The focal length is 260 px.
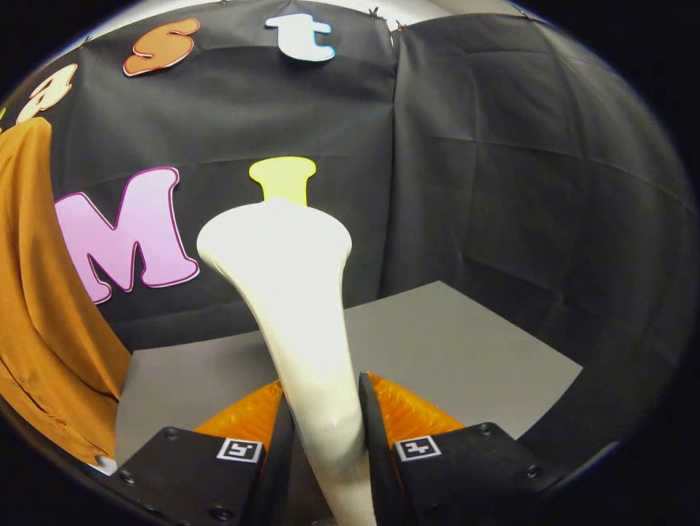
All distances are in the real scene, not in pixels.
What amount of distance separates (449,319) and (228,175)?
0.596m

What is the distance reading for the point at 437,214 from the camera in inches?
32.77

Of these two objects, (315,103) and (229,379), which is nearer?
(229,379)

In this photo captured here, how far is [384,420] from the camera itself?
9.1 cm

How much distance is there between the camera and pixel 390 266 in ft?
3.333

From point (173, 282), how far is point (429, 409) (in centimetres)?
66.6

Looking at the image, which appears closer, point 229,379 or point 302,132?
point 229,379

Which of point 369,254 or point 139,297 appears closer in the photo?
point 139,297

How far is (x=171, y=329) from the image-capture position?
0.582m

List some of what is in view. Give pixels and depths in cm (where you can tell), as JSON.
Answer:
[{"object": "clothes", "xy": [24, 290]}, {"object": "grey table", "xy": [451, 344], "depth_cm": 30.0}, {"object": "garment steamer", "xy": [292, 305]}]

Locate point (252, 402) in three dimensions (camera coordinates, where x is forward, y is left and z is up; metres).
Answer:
(0.101, 0.045, -0.076)

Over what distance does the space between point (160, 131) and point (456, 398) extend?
0.773m

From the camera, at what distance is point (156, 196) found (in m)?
0.458

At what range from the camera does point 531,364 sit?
24.7 centimetres

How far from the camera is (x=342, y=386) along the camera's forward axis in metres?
0.109

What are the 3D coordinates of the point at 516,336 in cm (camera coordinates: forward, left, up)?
(30.0, -24.1, -11.6)

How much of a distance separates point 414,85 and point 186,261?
965 millimetres

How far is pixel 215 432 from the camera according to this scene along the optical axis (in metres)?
0.069
